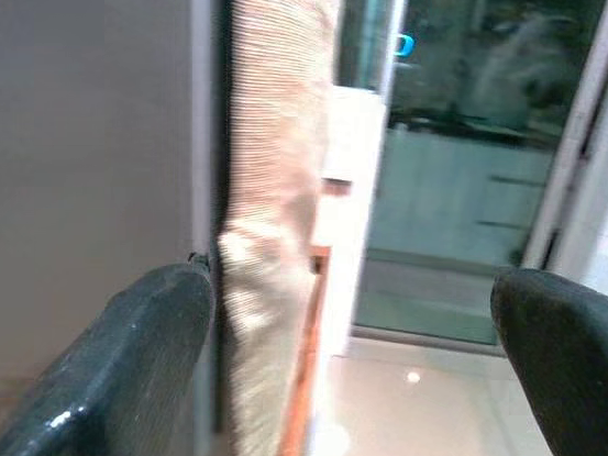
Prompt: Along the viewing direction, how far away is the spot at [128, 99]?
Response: 22.1 centimeters

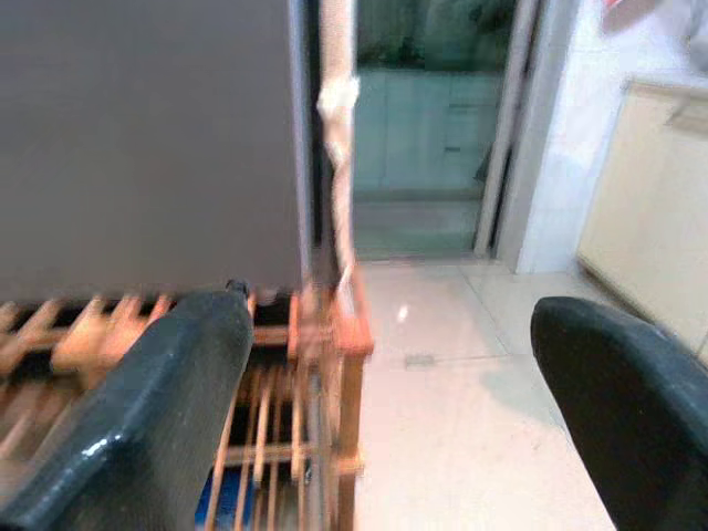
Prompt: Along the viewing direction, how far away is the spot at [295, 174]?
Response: 38.1 centimeters

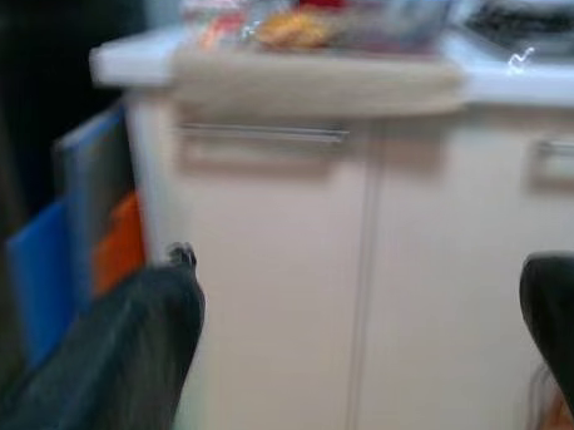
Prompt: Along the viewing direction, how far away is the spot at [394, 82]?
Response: 55.4 centimeters

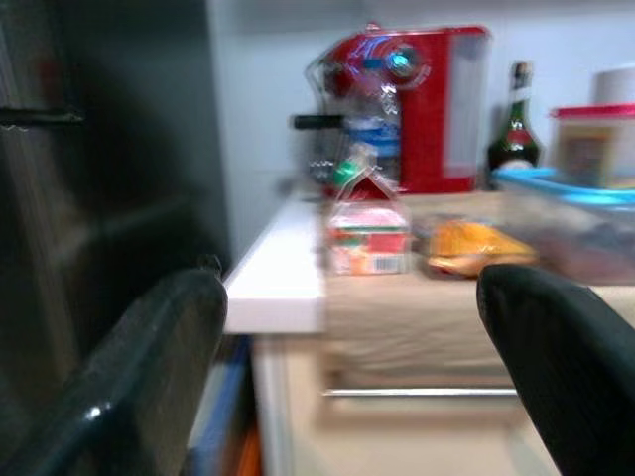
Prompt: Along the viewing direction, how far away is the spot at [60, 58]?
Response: 33.9 centimeters

